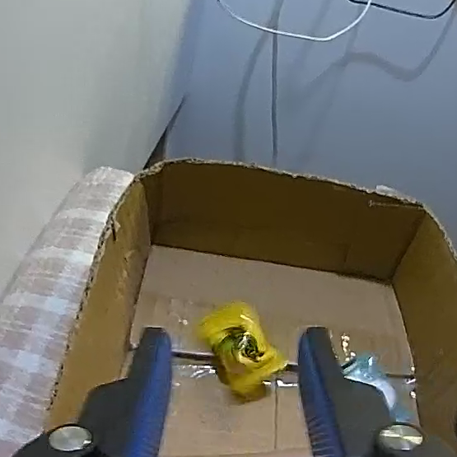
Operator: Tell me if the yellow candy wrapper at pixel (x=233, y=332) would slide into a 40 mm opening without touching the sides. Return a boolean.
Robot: True
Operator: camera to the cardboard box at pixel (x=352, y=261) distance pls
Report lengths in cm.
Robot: 30.6 cm
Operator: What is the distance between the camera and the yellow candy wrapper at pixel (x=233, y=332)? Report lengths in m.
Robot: 0.240 m
